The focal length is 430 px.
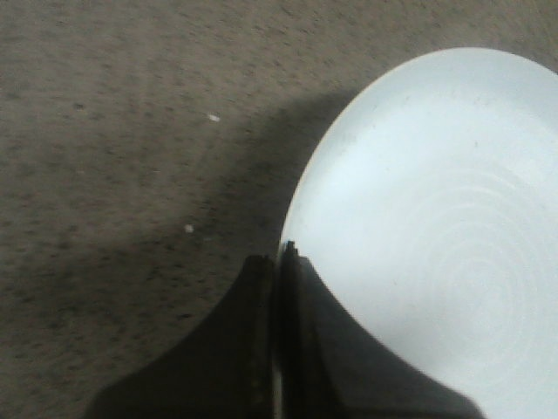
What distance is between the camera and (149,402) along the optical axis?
0.183 feet

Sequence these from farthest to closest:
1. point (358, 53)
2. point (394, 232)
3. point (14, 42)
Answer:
1. point (358, 53)
2. point (14, 42)
3. point (394, 232)

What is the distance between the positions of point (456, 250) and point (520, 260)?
0.115 feet

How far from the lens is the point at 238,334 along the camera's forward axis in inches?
3.09

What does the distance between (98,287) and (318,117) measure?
14.3cm

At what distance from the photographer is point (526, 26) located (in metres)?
0.324

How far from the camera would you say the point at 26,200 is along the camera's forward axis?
0.184 meters

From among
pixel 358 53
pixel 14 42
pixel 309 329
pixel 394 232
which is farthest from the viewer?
pixel 358 53

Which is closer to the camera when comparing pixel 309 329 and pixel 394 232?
pixel 309 329

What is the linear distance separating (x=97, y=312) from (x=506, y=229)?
18.0cm

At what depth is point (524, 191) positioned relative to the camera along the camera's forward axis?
19.7 centimetres

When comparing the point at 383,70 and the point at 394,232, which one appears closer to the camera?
the point at 394,232

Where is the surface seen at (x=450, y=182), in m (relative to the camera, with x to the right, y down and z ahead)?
(0.073, -0.003, 0.183)

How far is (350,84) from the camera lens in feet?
0.843

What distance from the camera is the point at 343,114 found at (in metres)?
0.164

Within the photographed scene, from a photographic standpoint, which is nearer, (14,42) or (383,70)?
(14,42)

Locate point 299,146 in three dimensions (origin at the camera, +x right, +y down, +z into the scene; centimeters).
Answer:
(1.1, -2.4, 23.4)

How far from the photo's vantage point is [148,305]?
18.9 cm

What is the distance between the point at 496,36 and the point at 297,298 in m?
0.296

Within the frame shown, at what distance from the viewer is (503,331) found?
0.598 ft

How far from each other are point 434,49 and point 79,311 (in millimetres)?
259

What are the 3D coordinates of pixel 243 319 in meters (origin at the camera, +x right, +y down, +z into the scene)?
(-0.007, 0.026, 0.086)

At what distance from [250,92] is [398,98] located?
0.293 feet
